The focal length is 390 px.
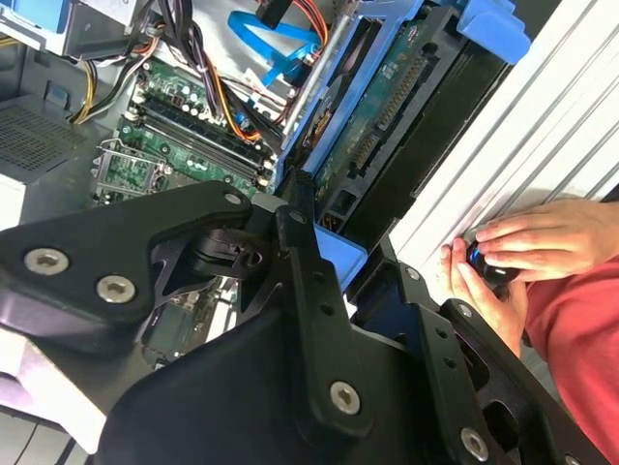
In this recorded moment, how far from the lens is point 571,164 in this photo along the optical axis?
44.5 centimetres

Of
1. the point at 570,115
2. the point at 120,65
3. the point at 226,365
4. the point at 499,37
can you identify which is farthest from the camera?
the point at 570,115

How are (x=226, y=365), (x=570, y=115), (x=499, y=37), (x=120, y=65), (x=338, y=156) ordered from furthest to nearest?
(x=570, y=115) → (x=120, y=65) → (x=338, y=156) → (x=499, y=37) → (x=226, y=365)

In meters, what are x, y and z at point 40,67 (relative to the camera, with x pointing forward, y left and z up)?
(0.386, 0.272, 0.166)

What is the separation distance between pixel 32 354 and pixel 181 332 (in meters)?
0.402

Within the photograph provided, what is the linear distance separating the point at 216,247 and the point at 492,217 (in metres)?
0.456

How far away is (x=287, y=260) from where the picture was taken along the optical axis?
9.2 cm

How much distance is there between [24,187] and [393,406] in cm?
32.3

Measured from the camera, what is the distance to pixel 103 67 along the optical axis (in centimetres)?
38.5

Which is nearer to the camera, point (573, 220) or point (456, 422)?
point (456, 422)

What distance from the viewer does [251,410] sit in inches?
2.45

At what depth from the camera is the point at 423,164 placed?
0.118 m

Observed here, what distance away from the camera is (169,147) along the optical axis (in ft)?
1.366

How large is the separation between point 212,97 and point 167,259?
0.932 ft

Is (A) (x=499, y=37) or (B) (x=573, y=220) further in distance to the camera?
(B) (x=573, y=220)

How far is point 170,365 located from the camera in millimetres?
64

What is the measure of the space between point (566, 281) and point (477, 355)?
27.62 inches

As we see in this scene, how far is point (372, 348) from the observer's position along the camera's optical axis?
3.41 inches

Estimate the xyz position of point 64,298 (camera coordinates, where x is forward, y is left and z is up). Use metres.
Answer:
(0.060, 0.038, -0.011)

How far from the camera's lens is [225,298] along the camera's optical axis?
0.516 metres

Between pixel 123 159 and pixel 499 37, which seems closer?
pixel 499 37

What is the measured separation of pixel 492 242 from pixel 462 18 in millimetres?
399

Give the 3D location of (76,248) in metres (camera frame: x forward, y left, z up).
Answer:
(0.069, 0.042, -0.003)
